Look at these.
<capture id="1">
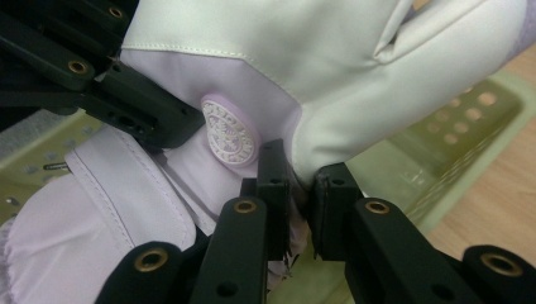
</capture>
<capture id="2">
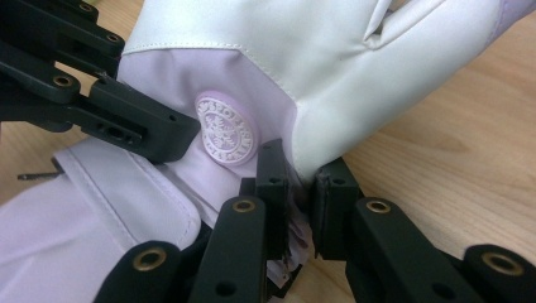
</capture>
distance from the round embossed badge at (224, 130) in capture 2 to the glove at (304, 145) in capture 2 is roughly 0.03 m
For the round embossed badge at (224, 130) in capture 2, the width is 0.02 m.
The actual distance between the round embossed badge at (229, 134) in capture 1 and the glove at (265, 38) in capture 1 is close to 0.03 m.
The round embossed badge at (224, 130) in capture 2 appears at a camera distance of 0.09 m.
